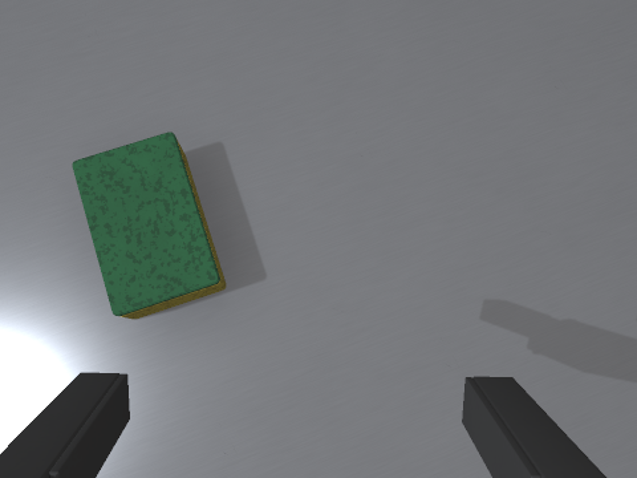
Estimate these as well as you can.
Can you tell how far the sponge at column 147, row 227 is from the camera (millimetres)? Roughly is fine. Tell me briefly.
327 mm or so.
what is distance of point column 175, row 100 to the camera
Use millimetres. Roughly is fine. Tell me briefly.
Looks like 387 mm.
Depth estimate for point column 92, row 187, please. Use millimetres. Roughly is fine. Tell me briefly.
Roughly 330 mm.
